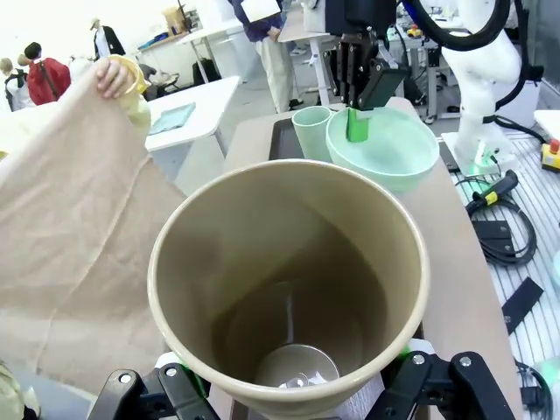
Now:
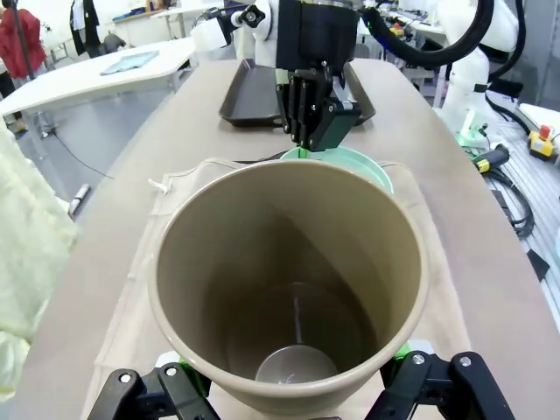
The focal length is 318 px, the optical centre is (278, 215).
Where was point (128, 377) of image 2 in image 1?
on the gripper
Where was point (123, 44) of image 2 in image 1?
[154, 72]
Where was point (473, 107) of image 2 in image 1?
[484, 137]
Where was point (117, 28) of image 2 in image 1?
[144, 56]
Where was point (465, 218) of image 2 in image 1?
[452, 278]
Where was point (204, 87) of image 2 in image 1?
[245, 158]
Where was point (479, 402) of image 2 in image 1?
on the gripper
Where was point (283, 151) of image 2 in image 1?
hidden
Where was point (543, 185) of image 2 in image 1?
[552, 203]
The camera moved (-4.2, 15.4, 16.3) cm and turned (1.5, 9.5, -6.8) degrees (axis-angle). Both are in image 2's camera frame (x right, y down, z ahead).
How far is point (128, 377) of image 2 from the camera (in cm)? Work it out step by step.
Same point in image 1: it moves with the camera, so can't triangulate
Estimated depth ~ 8.8 cm
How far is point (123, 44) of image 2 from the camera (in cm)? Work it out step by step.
Same point in image 1: (154, 72)
Lens distortion: too large to triangulate
Estimated depth ~ 318.7 cm
